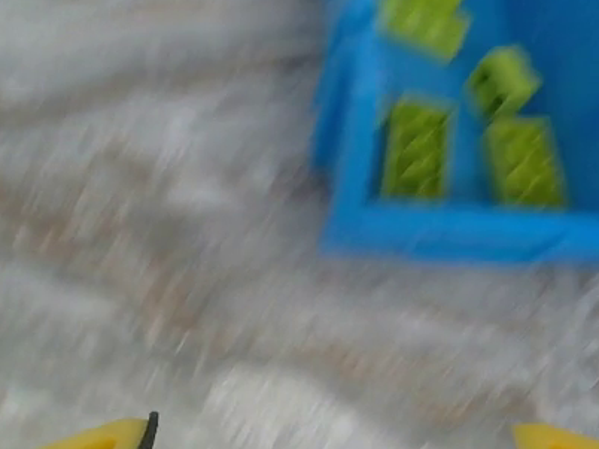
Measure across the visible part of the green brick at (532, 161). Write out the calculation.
Real size ~ 3.8 cm
Edges: (491, 169), (557, 157)
Apparent size = sqrt((557 - 491)**2 + (169 - 157)**2) = 67 px
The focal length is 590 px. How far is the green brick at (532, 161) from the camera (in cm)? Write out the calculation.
Distance from the camera = focal length * real size / apparent size = 590 * 3.8 / 67 = 33.5 cm
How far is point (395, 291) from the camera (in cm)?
30.7
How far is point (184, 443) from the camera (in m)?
0.26
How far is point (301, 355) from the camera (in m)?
0.28
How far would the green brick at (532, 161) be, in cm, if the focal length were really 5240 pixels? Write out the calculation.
Distance from the camera = focal length * real size / apparent size = 5240 * 3.8 / 67 = 297.2 cm
